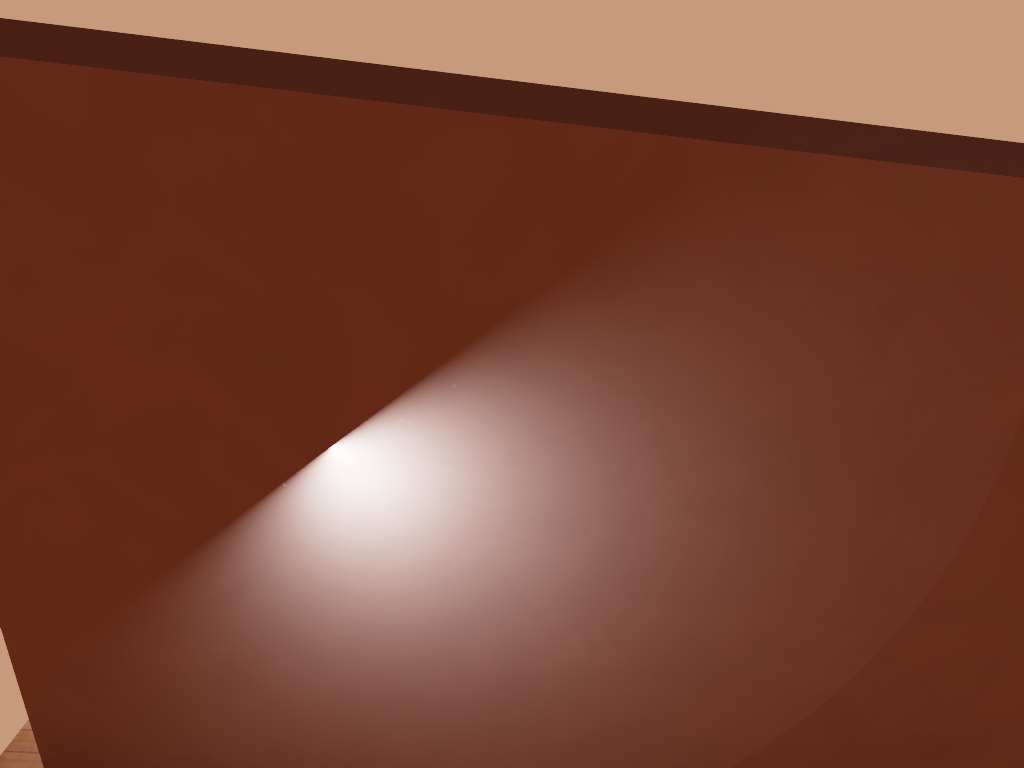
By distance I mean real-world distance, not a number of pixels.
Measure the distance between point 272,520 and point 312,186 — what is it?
41.84 inches

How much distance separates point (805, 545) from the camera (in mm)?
2035

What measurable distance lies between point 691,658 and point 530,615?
0.636m

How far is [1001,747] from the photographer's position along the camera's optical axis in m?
2.472

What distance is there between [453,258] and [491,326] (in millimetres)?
216

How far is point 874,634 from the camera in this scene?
2.206 meters

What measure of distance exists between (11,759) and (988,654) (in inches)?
151.64

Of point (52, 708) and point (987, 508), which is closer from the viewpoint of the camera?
point (987, 508)

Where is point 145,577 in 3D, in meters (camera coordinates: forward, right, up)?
(2.041, -1.233, -0.651)

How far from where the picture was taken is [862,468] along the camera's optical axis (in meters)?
1.916

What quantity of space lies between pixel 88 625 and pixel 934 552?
9.605 feet

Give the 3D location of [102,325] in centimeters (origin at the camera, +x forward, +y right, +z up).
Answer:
(168.2, -113.5, 16.2)

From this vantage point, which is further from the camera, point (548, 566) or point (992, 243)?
point (548, 566)

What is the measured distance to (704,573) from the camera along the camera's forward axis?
2077 mm

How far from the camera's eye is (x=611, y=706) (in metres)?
2.334

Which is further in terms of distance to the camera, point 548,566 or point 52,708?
point 52,708

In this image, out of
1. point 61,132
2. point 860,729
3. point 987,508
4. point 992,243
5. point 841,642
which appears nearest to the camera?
point 61,132

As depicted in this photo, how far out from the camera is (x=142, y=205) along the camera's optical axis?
1554mm

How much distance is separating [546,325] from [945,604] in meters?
1.782

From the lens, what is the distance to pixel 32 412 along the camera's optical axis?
1786 millimetres

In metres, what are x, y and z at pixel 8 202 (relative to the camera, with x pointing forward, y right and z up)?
(1.545, -1.283, 0.462)

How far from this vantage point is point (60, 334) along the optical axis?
66.54 inches

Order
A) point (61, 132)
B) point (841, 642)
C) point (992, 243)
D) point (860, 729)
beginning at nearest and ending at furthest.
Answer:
point (61, 132) < point (992, 243) < point (841, 642) < point (860, 729)
